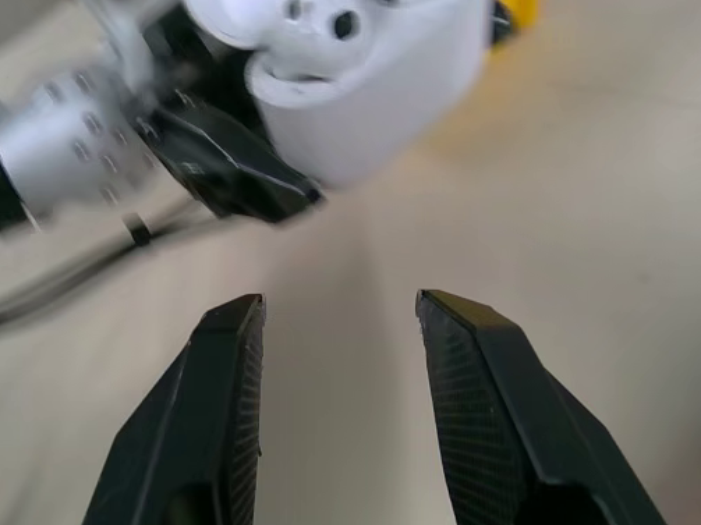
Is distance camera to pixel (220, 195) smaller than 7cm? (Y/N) N.
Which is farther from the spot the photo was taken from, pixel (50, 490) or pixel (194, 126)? Pixel (50, 490).
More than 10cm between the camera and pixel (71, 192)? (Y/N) Y.
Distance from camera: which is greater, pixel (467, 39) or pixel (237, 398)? Pixel (467, 39).
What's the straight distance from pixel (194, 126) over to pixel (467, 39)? Approx. 6.5cm.
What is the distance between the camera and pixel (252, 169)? Approx. 12.0cm.
